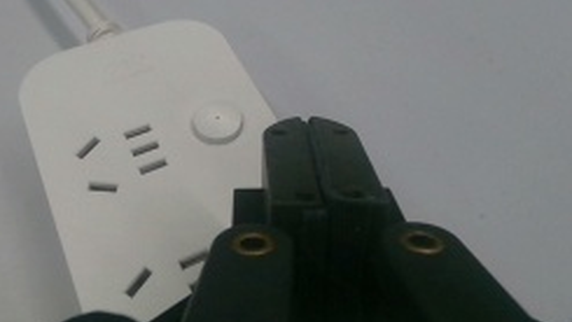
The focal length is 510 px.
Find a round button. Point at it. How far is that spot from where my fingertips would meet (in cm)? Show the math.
Where the fingertips would meet: at (289, 157), depth ≈ 11.2 cm
Round button: at (218, 127), depth ≈ 14.6 cm
Ahead = object depth - fingertip depth = 14.6 - 11.2 = 3.4 cm
Right of the fingertips ≈ -1.8 cm
Down from the fingertips ≈ -0.7 cm
Distance = √(ahead² + right² + down²) = √(3.4² + (-1.8)² + (-0.7)²) = 3.9 cm
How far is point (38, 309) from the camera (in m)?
0.146
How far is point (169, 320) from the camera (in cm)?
6.7
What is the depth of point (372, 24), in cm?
22.4
